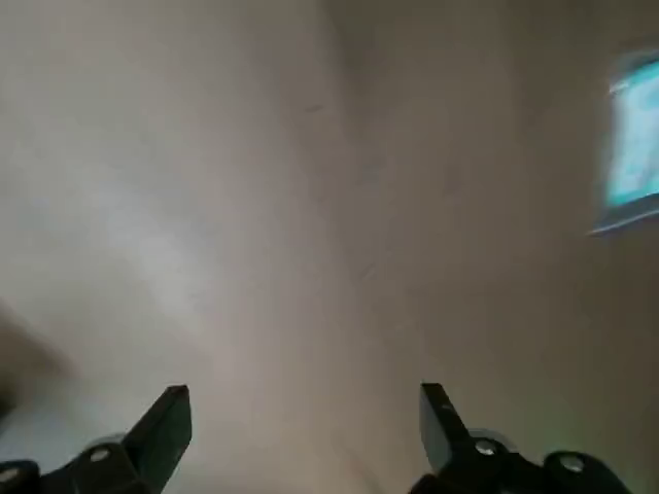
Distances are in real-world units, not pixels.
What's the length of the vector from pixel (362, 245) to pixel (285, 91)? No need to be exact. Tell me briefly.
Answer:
distance from pixel (362, 245) to pixel (285, 91) is roughly 11 cm
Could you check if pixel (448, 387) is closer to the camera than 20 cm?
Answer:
no
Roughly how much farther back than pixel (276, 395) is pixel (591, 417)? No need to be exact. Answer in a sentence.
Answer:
How much farther pixel (591, 417) is than pixel (276, 395) from the camera: 6 cm.
